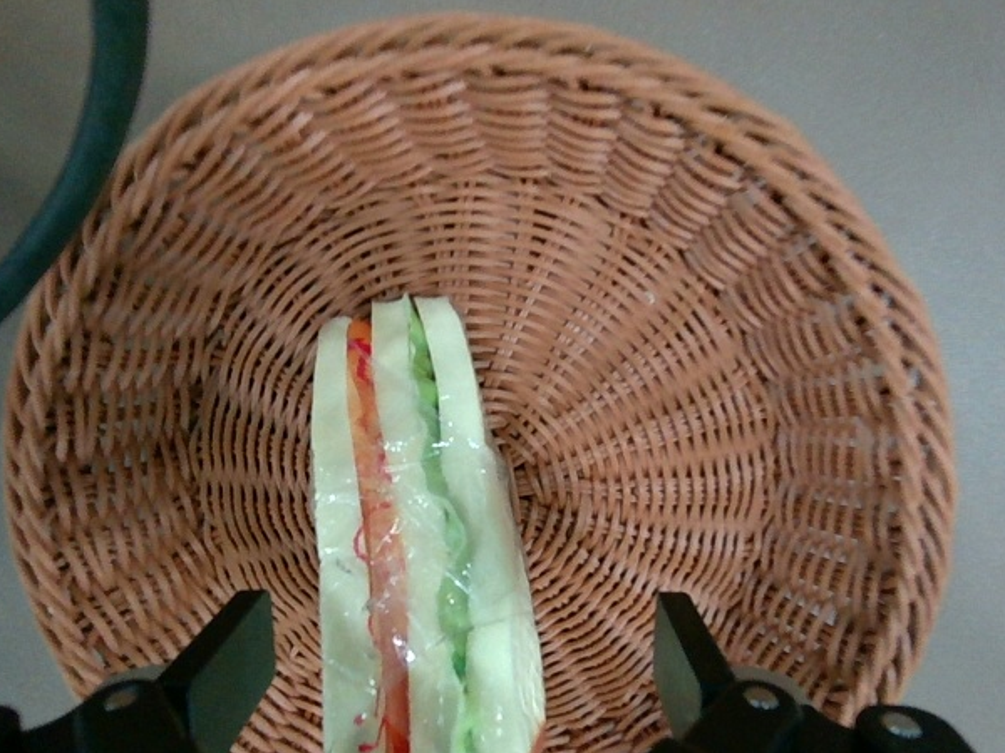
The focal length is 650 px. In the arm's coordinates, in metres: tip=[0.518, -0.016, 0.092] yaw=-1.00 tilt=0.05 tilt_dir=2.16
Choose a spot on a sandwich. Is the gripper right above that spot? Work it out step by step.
Sandwich: at (417, 553)
Going straight down, the gripper lands at: (468, 601)
Error right in the image: about -0.013 m
Error up in the image: about 0.011 m
Image right, in the arm's axes = (cos(yaw), sin(yaw)) = (cos(-1.00), sin(-1.00)) = (0.540, -0.841)
Image up, in the arm's axes = (-sin(yaw), cos(yaw)) = (0.841, 0.540)
Move = error right * image right + error up * image up = -0.013 * (0.540, -0.841) + 0.011 * (0.841, 0.540) = (0.002, 0.017) m
New position = tip + move = (0.518, -0.016) + (0.002, 0.017) = (0.520, 0.001) m
Length of the move = sqrt(0.002^2 + 0.017^2) = 0.017 m
Lined up (within 0.02 m)? 0.017 < 0.02, so yes
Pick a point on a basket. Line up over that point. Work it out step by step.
Basket: at (731, 350)
Going straight down, the gripper lands at: (468, 601)
Error right in the image: about 0.084 m
Error up in the image: about 0.055 m
Image right, in the arm's axes = (cos(yaw), sin(yaw)) = (cos(-1.00), sin(-1.00)) = (0.540, -0.841)
Image up, in the arm's axes = (-sin(yaw), cos(yaw)) = (0.841, 0.540)
Move = error right * image right + error up * image up = 0.084 * (0.540, -0.841) + 0.055 * (0.841, 0.540) = (0.092, -0.041) m
New position = tip + move = (0.518, -0.016) + (0.092, -0.041) = (0.610, -0.057) m
Length of the move = sqrt(0.092^2 + (-0.041)^2) = 0.101 m
Already lined up (within 0.02 m)? 0.101 >= 0.02, so no
